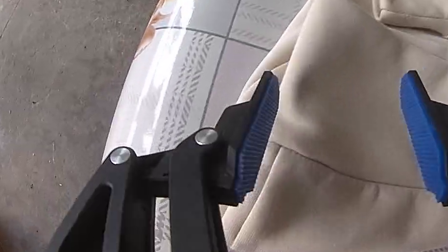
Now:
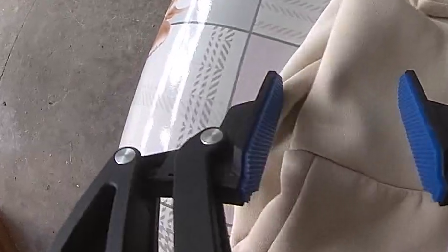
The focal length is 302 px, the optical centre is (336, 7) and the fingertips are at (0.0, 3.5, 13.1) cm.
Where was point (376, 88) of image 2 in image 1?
[337, 90]
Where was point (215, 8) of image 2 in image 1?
[195, 14]
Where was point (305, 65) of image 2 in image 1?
[273, 68]
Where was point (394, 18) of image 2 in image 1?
[355, 28]
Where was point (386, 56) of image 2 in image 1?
[347, 62]
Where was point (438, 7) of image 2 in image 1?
[400, 18]
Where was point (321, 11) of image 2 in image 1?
[291, 20]
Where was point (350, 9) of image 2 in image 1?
[315, 19]
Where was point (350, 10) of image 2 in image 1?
[315, 20]
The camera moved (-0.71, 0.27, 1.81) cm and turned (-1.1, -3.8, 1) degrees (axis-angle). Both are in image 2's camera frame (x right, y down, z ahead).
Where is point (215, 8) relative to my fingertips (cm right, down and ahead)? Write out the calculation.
Match in image 1: (195, 14)
Lens distortion: too large to triangulate
Depth ≈ 16.1 cm
Right of the camera ≈ -6.9 cm
Down from the camera ≈ 0.0 cm
Offset = (right, down, depth) − fingertips = (-6.9, 0.0, 16.1) − (0.0, 3.5, 13.1) = (-6.9, -3.5, 3.0) cm
Between the fingers? no
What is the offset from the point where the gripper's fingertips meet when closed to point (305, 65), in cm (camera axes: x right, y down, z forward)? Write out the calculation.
Match in image 1: (273, 68)
Lens distortion: small
With the camera's turn undone = (273, 68) rotated by (1.1, 3.8, -1) degrees = (295, 62)
Disparity in x = 295 − 305 = -10 px
Pixels from centre = 295 − 336 = -41 px
Depth = (focal length × move right − pixels from centre × move ahead) ÷ disparity = (302 × (-0.71) − (-41) × 1.81) ÷ (-10) = (-214.42 − (-74.21)) ÷ (-10) = -140.21 ÷ (-10) = 14.0 cm
Right of the camera = (x − centre x) × depth ÷ focal length = (305 − 336) × 14.0 ÷ 302 = -1.4 cm
Down from the camera = (y − centre y) × depth ÷ focal length = (65 − 7) × 14.0 ÷ 302 = 2.7 cm
Offset = (right, down, depth) − fingertips = (-1.4, 2.7, 14.0) − (0.0, 3.5, 13.1) = (-1.4, -0.8, 0.9) cm
Between the fingers? maybe
